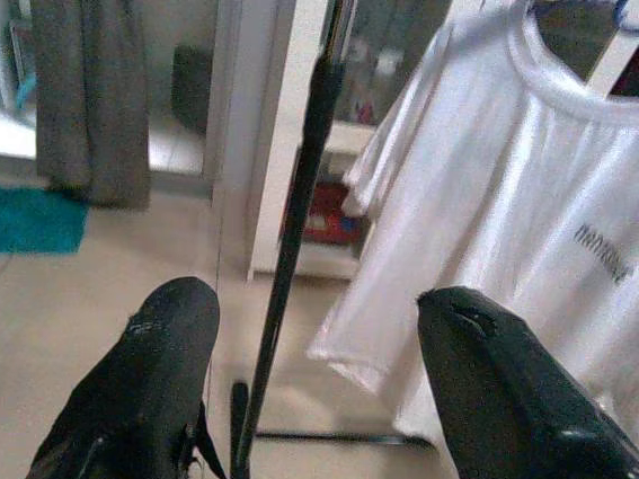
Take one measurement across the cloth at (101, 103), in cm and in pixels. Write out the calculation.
Real size ≈ 24.7 cm
Edge pixels: (37, 106), (146, 102)
Apparent size = √((146 - 37)² + (106 - 102)²) = 109 px
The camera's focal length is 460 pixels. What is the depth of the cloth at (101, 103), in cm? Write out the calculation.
Distance from the camera = focal length × real size / apparent size = 460 × 24.7 / 109 = 104.2 cm
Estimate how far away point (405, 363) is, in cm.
66.2
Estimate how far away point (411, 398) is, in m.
0.642
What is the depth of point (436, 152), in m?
0.532
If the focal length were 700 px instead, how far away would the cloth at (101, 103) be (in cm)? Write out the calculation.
Distance from the camera = focal length × real size / apparent size = 700 × 24.7 / 109 = 158.6 cm
